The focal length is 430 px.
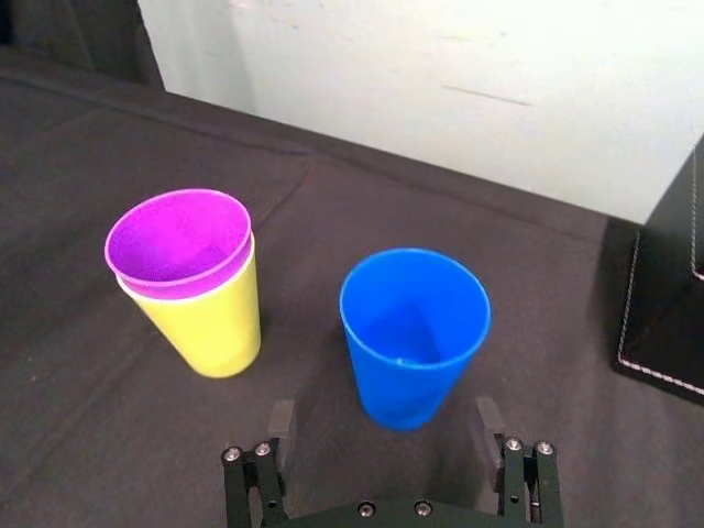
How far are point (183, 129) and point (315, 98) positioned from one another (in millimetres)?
343

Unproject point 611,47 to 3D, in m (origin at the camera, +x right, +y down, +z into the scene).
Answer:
(0.288, -0.253, 0.486)

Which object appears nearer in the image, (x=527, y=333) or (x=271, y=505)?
(x=271, y=505)

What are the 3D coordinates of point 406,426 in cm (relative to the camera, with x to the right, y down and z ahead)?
(2.6, 8.1, 22.4)

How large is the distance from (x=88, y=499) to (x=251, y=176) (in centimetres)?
26.4

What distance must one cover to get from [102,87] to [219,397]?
442 millimetres

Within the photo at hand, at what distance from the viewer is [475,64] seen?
1.863 feet

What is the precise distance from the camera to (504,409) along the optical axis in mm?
237

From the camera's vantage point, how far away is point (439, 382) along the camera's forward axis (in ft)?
0.578

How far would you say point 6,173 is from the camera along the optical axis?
38.4 centimetres

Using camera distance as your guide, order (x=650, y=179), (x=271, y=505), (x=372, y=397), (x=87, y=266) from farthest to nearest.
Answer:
1. (x=650, y=179)
2. (x=87, y=266)
3. (x=372, y=397)
4. (x=271, y=505)

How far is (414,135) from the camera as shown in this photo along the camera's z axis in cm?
68.4

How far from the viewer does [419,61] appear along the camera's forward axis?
60.1cm

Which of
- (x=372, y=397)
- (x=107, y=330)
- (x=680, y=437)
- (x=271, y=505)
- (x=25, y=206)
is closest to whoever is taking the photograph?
(x=271, y=505)

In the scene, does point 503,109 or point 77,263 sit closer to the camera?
point 77,263

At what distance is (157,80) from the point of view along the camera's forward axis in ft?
2.213

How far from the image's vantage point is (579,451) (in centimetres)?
22.2

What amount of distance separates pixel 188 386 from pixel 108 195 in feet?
0.686

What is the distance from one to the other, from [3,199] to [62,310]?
0.507 ft

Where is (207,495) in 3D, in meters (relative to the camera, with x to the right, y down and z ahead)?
(-0.071, 0.108, 0.206)

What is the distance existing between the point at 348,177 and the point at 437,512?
0.990 ft

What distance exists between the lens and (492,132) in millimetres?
619

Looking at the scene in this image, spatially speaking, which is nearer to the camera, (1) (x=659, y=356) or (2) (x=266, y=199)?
(1) (x=659, y=356)
